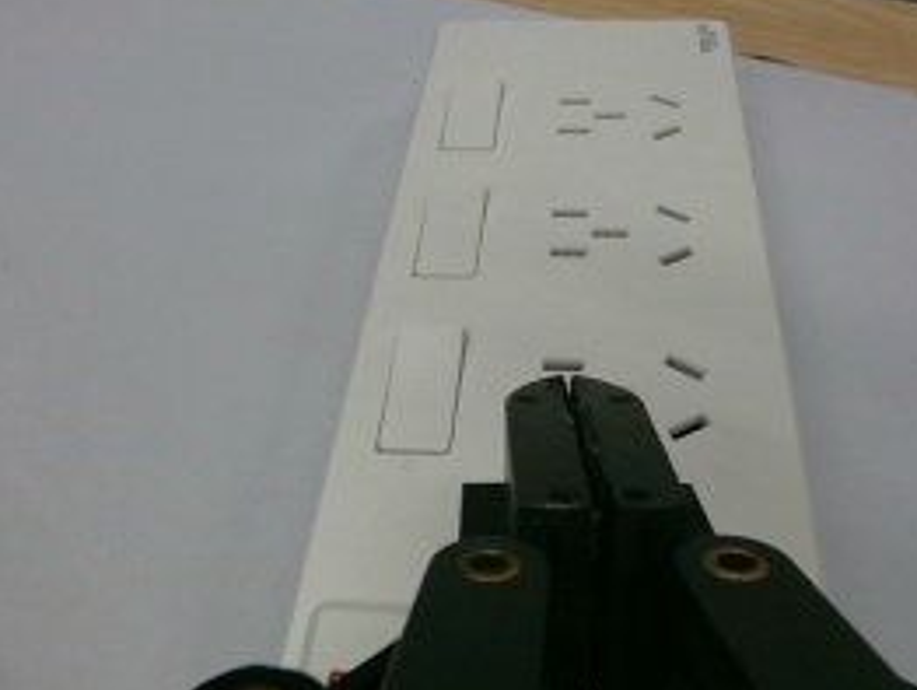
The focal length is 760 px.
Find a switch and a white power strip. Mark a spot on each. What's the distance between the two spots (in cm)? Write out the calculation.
Switch: pixel (418, 418), depth ≈ 14.2 cm
White power strip: pixel (572, 260), depth ≈ 16.4 cm
Offset across the image ≈ 4.5 cm
Depth offset = 16.4 - 14.2 = 2.2 cm
Distance = √(offset across the image² + depth offset²) = √(4.5² + 2.2²) = 5.0 cm
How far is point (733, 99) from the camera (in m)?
0.195
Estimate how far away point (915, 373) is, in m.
0.172
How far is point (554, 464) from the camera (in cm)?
8.4
